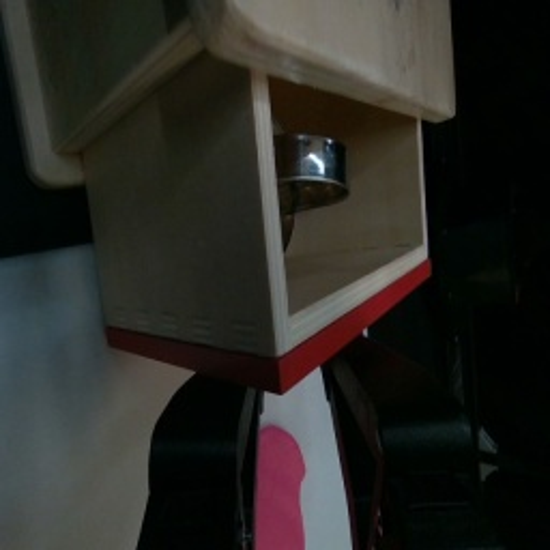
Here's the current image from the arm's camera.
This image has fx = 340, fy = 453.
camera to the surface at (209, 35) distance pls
5.8 centimeters.
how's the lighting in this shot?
it's pretty dim, with a lot of the scene lost in dark shadow.
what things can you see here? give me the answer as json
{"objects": ["wooden box with a red edge", "shiny round metal object", "pink object", "black gripper fingers"]}
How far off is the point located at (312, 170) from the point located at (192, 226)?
5.4 centimeters.
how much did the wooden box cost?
can't tell from the photo
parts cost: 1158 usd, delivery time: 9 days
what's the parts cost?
1158 usd
